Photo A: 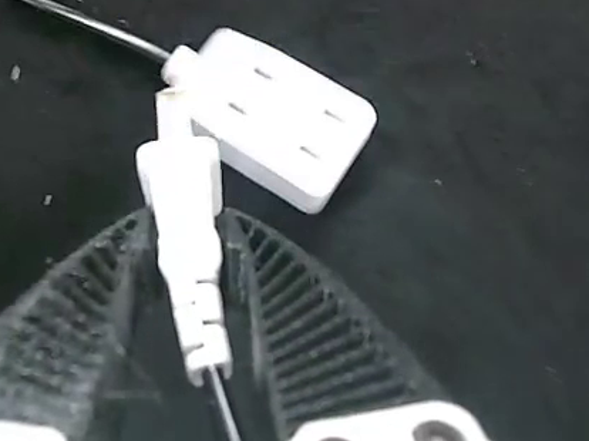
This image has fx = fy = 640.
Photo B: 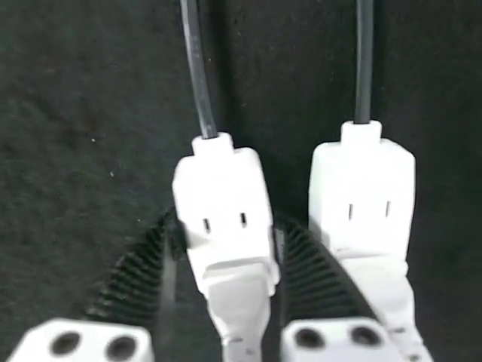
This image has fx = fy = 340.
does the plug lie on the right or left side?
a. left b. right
b
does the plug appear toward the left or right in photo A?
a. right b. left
b
